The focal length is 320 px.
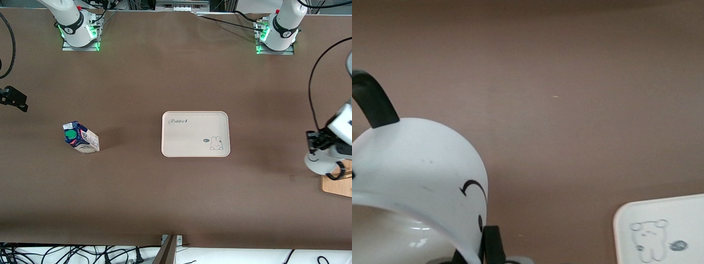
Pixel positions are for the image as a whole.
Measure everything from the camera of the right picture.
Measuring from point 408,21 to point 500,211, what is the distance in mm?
327

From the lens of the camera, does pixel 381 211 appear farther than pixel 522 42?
No

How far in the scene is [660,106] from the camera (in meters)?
0.537

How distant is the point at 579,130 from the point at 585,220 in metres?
0.139

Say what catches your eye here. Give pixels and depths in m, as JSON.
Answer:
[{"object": "white smiley-face mug", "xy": [384, 203], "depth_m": 0.103}]

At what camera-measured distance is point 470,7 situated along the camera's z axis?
502 mm

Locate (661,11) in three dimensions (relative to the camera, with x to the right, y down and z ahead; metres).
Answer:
(0.223, -0.200, 0.547)

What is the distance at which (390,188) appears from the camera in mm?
107

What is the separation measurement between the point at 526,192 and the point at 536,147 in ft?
0.231

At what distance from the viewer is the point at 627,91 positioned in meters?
0.530

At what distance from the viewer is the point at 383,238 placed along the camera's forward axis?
0.560ft

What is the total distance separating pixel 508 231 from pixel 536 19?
0.336 meters

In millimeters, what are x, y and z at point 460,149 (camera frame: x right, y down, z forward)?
(-35, 9, 163)

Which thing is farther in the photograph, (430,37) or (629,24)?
(629,24)

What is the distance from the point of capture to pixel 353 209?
16.4 cm

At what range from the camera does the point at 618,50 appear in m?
0.532

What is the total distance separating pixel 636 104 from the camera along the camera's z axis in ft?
1.743

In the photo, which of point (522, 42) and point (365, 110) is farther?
point (522, 42)
